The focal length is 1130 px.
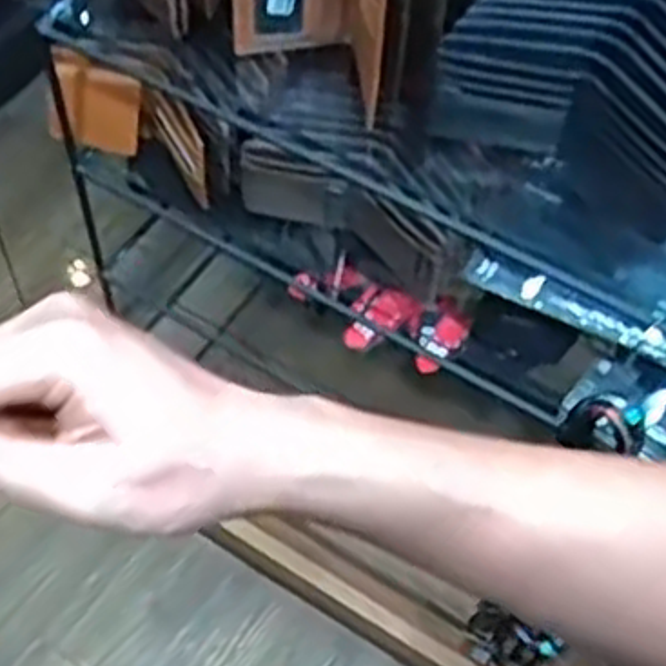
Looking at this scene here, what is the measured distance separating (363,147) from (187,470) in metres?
0.686

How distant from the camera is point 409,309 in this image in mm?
1255

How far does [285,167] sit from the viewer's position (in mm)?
1040

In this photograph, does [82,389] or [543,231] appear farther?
[543,231]

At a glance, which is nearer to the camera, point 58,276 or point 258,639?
point 58,276

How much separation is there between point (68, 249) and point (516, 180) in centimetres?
55.7

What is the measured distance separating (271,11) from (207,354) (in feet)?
1.580

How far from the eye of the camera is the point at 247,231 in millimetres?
1167

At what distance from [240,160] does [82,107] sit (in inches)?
6.69

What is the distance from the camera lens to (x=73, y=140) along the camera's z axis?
44.38 inches

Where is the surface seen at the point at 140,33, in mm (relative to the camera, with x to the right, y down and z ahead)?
(-180, -277, 1062)

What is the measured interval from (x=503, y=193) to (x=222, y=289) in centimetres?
35.9

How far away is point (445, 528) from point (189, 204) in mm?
812

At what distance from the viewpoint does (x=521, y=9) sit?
89.2cm

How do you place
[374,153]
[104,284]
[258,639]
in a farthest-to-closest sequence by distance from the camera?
[258,639] > [104,284] > [374,153]

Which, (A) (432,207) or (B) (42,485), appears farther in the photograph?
(A) (432,207)

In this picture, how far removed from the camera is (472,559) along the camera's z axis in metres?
0.409

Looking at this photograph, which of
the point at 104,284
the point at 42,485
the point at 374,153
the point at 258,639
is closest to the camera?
the point at 42,485

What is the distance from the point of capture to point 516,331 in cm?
121.2

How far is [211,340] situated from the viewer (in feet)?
4.194

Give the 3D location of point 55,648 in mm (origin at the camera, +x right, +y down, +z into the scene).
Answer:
(-395, 450, 1549)

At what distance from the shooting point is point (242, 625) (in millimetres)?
1605

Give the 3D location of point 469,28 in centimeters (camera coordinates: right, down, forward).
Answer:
(10.1, -22.9, 89.0)
